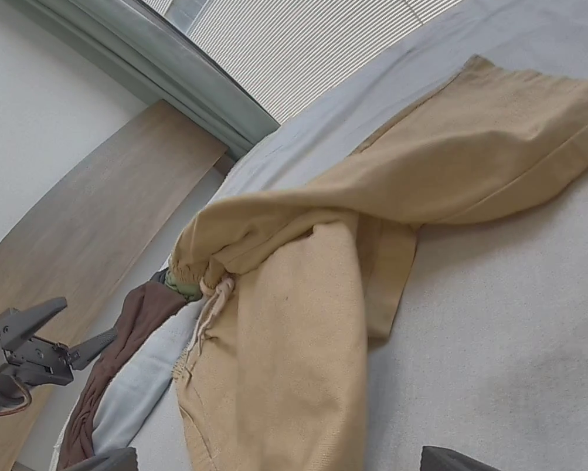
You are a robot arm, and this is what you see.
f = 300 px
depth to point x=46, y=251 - 78 cm
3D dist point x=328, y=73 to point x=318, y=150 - 80 cm
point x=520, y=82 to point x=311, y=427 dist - 31 cm
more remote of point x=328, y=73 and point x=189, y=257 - Point x=328, y=73
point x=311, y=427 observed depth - 10 cm
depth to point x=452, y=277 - 15 cm
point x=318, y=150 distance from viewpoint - 52 cm
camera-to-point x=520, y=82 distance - 23 cm
